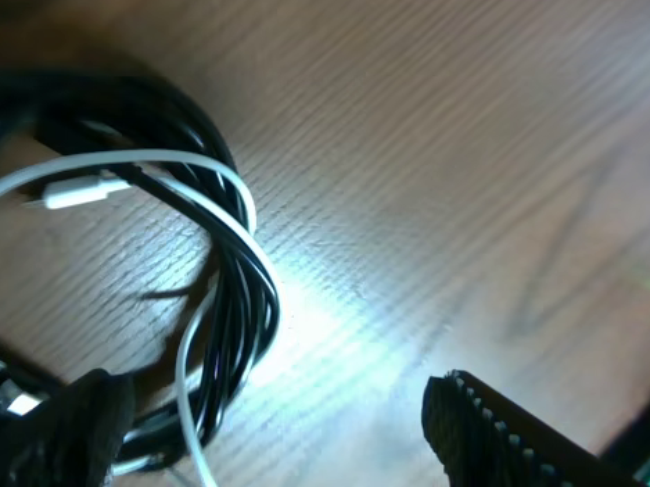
Prompt: Tell me which way, left or right, the TCP should go for the white plug near (69, 193).
Response: left

Prompt: Please report the up or down distance, in the wrist camera image, between the gripper's pointing line and the white plug near (69, 193).
Response: 1.0 in up in the wrist view.

Prompt: I need the approach-axis distance from the fingertips to the white plug near (69, 193).
Response: 2.1 in forward.

